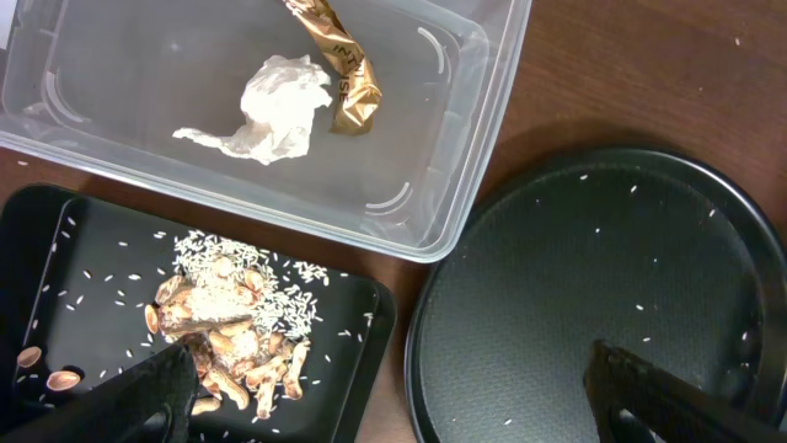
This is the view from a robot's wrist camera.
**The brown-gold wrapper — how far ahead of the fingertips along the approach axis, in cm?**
23.5

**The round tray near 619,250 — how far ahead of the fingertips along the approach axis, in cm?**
23.8

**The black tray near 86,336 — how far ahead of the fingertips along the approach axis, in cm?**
16.5

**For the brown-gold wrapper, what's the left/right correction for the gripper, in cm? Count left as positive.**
+3.7

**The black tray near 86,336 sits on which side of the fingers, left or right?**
left

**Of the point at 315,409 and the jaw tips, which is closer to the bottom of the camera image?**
the point at 315,409

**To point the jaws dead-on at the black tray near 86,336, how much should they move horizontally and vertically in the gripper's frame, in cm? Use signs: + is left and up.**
(+23.9, -14.3)

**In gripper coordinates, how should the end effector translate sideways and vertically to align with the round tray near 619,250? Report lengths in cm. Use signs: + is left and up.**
(-20.1, -10.6)

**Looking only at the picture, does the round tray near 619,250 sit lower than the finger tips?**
no

